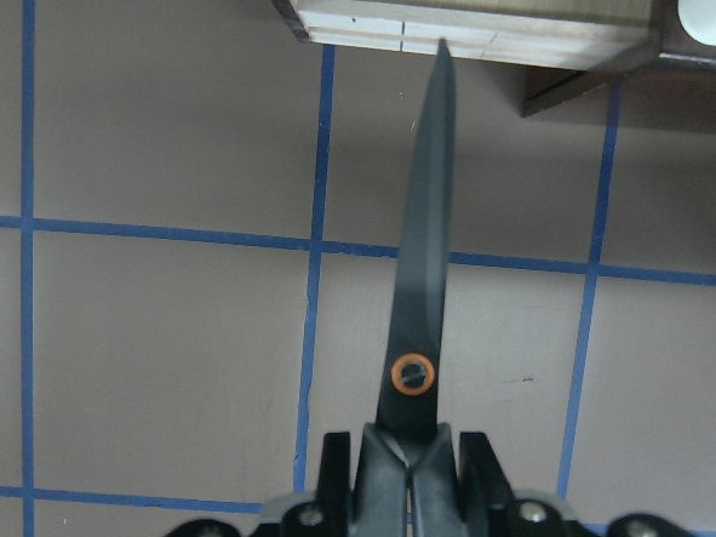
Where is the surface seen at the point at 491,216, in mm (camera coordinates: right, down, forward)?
(113, -44, 473)

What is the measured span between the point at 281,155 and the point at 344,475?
0.363 meters

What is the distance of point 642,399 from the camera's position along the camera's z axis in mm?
500

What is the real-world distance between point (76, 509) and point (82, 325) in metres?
0.171

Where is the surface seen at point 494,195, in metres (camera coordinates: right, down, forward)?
(0.115, -0.061, 0.470)

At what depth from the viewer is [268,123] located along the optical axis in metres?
0.458

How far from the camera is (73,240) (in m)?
0.469

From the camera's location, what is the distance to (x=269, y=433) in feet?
1.633

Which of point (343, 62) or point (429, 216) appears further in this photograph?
point (343, 62)

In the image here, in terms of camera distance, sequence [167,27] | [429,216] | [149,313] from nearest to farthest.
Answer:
1. [429,216]
2. [167,27]
3. [149,313]

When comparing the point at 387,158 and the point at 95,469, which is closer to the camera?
the point at 387,158

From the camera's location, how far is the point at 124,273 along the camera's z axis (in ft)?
1.556

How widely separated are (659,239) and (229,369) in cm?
38.7

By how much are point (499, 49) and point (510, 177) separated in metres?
0.158

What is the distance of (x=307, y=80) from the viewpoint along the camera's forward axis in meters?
0.454

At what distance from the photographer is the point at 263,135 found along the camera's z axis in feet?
1.508

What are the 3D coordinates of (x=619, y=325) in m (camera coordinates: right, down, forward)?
(0.229, 0.050, 0.489)

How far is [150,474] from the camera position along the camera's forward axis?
1.645 ft

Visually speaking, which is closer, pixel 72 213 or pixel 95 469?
pixel 72 213

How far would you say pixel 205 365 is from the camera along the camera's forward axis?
19.19 inches

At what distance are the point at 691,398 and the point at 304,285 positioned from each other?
1.183 ft

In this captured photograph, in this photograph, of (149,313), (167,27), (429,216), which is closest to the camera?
(429,216)

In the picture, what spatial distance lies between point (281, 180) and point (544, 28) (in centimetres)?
24.5
